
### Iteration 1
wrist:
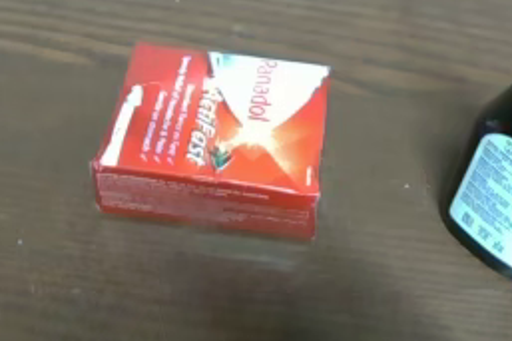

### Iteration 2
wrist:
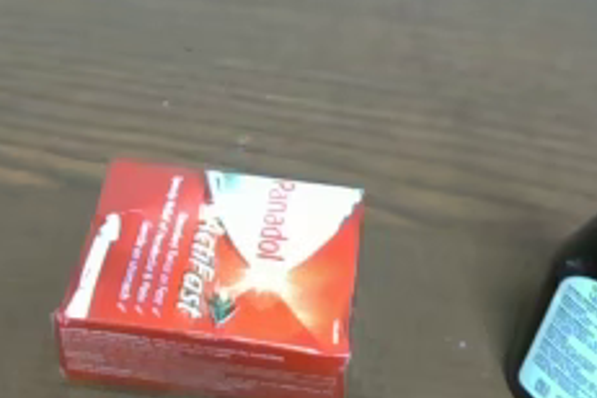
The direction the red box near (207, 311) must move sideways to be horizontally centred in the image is right.
